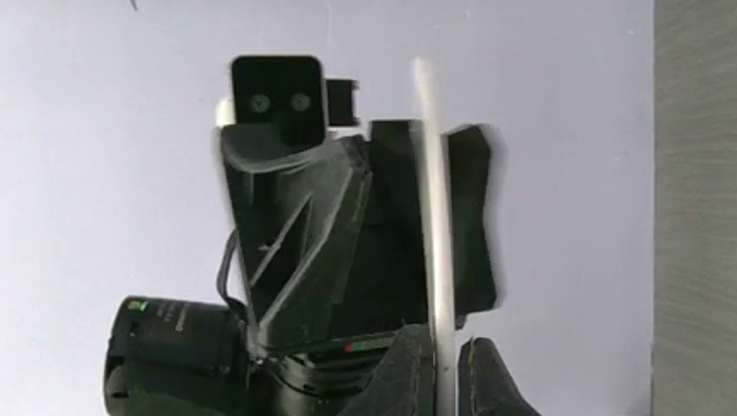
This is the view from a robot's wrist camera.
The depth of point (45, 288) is 728 mm.
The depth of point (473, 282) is 243 mm.
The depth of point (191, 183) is 730 mm.
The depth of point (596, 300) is 742 mm.
